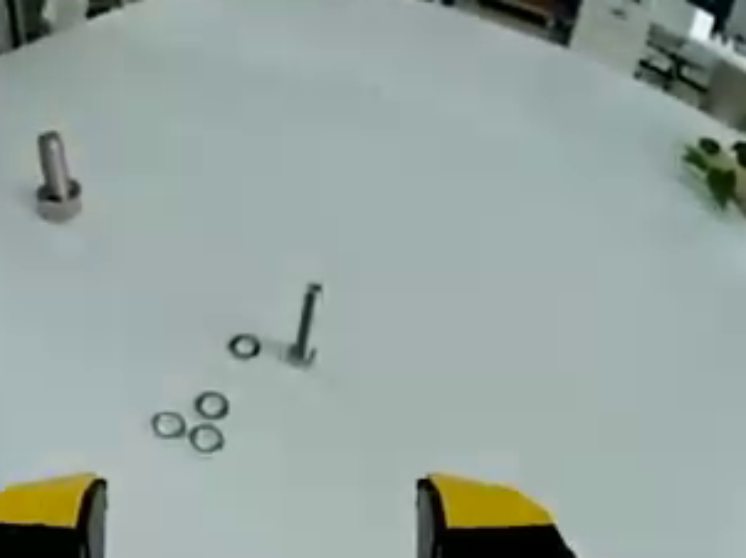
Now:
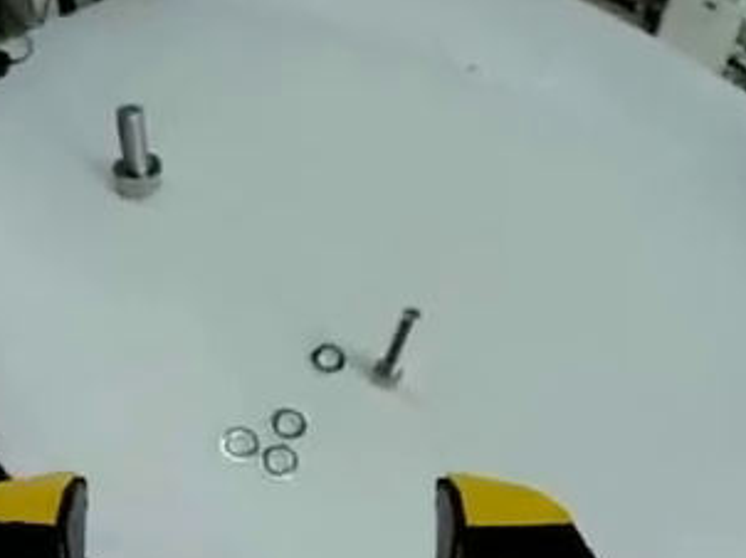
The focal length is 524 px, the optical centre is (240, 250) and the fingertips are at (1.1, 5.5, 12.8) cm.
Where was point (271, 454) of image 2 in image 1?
[197, 434]
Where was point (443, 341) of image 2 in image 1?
[354, 324]
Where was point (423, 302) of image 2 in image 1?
[326, 278]
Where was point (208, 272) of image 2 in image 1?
[129, 279]
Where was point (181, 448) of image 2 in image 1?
[113, 434]
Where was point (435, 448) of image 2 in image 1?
[357, 420]
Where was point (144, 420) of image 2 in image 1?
[76, 412]
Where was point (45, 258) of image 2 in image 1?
out of view
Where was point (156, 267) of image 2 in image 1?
[80, 278]
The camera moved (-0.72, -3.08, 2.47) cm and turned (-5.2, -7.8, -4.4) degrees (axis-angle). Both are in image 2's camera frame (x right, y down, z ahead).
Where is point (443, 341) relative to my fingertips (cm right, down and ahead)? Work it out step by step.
Same point in image 1: (354, 324)
Lens distortion: too large to triangulate
Depth ≈ 29.6 cm
Right of the camera ≈ 12.3 cm
Down from the camera ≈ 5.5 cm
From the fingertips = (right, down, depth) − fingertips = (12.3, 5.5, 29.6) − (1.1, 5.5, 12.8) = (11.2, 0.0, 16.8) cm
Between the fingers? no
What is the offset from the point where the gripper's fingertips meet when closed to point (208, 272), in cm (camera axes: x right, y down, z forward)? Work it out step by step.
Same point in image 1: (129, 279)
Lens distortion: small
Corrected for the turn = (129, 279) rotated by (5.2, 7.8, 4.4) degrees = (202, 226)
Parallax in y = 226 − 272 = -46 px
Pixels from centre = 226 − 250 = -24 px
Depth = (focal length × move down − pixels from centre × move ahead) / parallax = (524 × (-3.08) − (-24) × 2.47) / (-46) = (-1613.92 − (-59.28)) / (-46) = -1554.64 / (-46) = 33.8 cm
Right of the camera = (x − centre x) × depth / focal length = (208 − 240) × 33.8 / 524 = -2.1 cm
Down from the camera = (y − centre y) × depth / focal length = (272 − 250) × 33.8 / 524 = 1.4 cm
From the fingertips = (right, down, depth) − fingertips = (-2.1, 1.4, 33.8) − (1.1, 5.5, 12.8) = (-3.2, -4.1, 21.0) cm
Between the fingers? no
